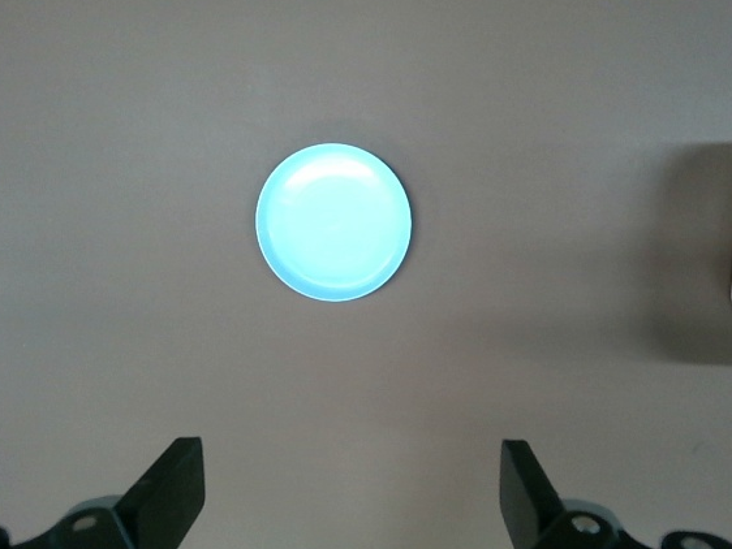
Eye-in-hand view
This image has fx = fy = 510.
The point at (151, 528) to the point at (147, 185), how far? Answer in cm.
58.9
For the log: distance between the point at (327, 219) and the point at (362, 472)? Answer in cm.
33.6
What is the depth value of the point at (240, 245)? Answer in cm.
63.6
